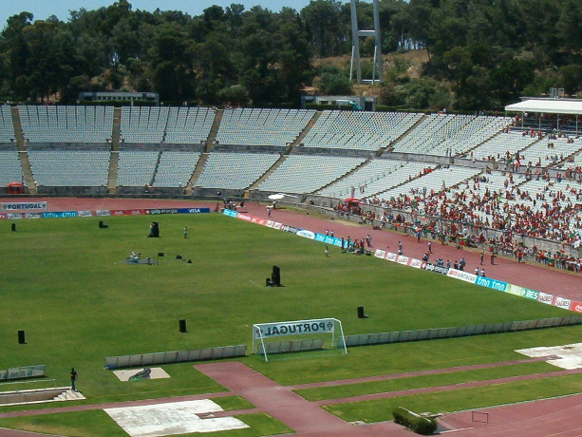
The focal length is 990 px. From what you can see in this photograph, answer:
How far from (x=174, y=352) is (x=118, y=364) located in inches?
96.9

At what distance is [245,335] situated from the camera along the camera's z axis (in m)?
47.7

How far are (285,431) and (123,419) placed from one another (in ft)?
19.5

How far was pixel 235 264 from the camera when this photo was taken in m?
66.1

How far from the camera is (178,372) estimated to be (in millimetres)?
42130

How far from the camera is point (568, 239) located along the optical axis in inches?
2679

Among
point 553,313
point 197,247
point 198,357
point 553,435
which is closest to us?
point 553,435

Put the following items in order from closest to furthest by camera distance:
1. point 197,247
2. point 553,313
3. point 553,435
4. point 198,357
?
point 553,435, point 198,357, point 553,313, point 197,247

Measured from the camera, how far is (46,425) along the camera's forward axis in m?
35.2

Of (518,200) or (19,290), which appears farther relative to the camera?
(518,200)

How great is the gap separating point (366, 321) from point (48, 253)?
93.0 feet

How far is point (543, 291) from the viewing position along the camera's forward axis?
58351 mm

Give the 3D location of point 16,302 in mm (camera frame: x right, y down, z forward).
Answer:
(-14762, 4535, 54196)

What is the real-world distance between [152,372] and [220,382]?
314 centimetres

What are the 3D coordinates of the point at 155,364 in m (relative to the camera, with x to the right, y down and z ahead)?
(-5.86, 6.31, 43.22)

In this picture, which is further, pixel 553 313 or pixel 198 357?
pixel 553 313

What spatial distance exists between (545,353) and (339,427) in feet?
46.6

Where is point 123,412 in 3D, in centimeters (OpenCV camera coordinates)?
(-616, 717, 3690)

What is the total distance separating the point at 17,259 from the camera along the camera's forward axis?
220 feet

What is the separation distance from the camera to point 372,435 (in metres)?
34.5

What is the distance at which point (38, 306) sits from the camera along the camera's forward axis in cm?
5341

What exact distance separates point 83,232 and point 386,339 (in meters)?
39.1

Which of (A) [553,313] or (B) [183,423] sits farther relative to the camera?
(A) [553,313]
